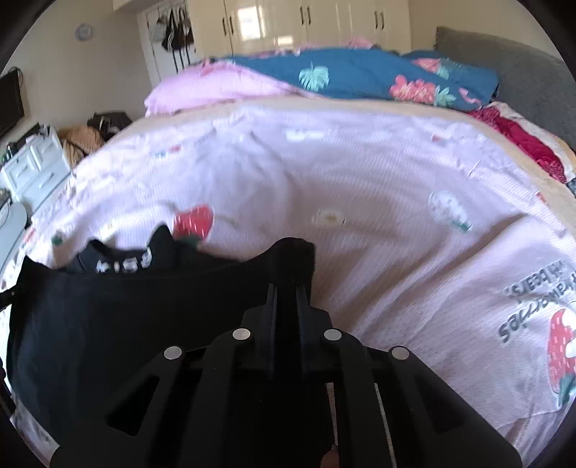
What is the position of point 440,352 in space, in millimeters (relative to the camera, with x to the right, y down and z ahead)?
(108, 81, 110)

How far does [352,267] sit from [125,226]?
11.08 inches

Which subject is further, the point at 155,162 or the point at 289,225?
the point at 155,162

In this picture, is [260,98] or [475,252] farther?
[260,98]

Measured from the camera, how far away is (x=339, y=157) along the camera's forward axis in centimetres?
29.2

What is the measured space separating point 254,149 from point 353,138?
16.4cm

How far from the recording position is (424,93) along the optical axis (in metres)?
0.572

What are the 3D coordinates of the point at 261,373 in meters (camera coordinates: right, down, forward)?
(-0.008, 0.045, 0.062)

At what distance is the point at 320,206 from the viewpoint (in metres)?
0.229

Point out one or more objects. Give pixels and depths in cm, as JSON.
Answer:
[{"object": "quilt", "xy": [360, 72], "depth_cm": 57.2}, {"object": "bed", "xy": [360, 187], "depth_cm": 24.1}]

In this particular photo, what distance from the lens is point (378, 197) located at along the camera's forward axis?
8.91 inches

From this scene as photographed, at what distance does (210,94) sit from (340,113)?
68.9 cm

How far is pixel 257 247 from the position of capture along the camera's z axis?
0.646 ft

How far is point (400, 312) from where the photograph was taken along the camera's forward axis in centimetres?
13.6

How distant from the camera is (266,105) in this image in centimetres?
63.7

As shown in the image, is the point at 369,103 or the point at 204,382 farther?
the point at 369,103

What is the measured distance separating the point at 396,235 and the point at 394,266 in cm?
3.7

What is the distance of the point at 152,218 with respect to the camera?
244 mm
